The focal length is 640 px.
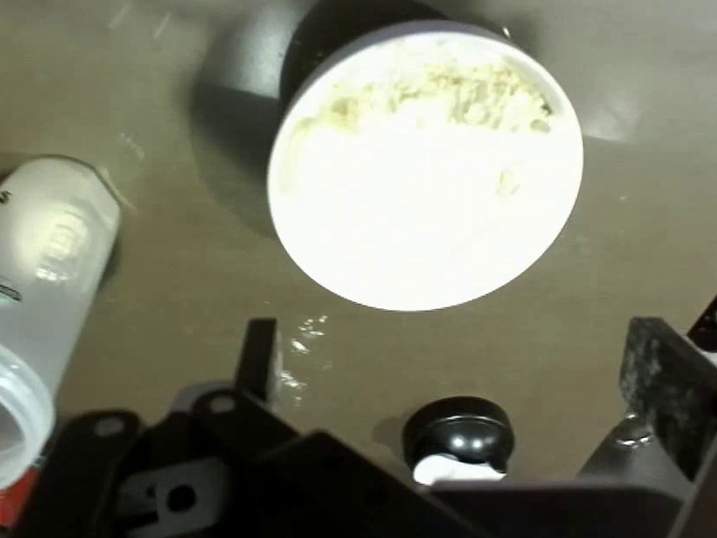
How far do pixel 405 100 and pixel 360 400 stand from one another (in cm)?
28.4

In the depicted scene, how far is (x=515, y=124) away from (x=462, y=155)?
0.034 metres

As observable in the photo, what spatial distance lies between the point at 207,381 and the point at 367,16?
12.09 inches

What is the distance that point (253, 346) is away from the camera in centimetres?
13.9

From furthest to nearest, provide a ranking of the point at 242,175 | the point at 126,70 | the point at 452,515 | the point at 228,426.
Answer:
the point at 242,175, the point at 126,70, the point at 228,426, the point at 452,515

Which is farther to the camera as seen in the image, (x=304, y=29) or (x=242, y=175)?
(x=242, y=175)

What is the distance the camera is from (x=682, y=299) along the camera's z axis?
19.09 inches

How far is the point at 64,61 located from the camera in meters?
0.354

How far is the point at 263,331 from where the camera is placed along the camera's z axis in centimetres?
14.8

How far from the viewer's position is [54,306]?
12.09 inches

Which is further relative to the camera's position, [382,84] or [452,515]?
[382,84]

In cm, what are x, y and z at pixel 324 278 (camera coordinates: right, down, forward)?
(-2.0, 0.5, 37.1)

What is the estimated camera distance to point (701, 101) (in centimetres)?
39.2

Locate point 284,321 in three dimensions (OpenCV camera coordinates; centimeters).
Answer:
(-5.5, 4.0, 47.6)

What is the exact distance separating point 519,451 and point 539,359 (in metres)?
0.117

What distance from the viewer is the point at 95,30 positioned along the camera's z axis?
0.346 meters

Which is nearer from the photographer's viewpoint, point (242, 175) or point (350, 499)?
point (350, 499)

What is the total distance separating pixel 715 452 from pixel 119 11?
0.347m

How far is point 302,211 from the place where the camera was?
358 mm

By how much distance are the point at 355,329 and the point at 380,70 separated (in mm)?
223

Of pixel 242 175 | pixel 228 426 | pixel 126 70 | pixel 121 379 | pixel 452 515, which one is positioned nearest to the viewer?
pixel 452 515

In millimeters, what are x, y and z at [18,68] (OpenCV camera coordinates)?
(-191, -113, 355)

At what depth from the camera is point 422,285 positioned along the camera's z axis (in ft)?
1.262
